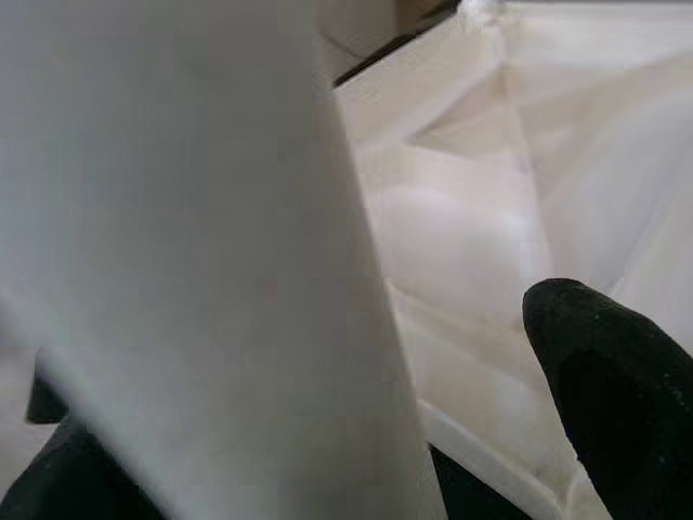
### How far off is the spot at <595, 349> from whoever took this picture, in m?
0.073 metres

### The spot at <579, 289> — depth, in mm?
84 millimetres

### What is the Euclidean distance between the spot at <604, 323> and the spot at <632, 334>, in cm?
0.5 centimetres

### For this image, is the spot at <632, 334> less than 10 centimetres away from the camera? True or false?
True

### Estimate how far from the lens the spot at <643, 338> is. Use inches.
2.7 inches

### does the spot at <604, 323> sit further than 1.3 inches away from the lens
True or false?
True

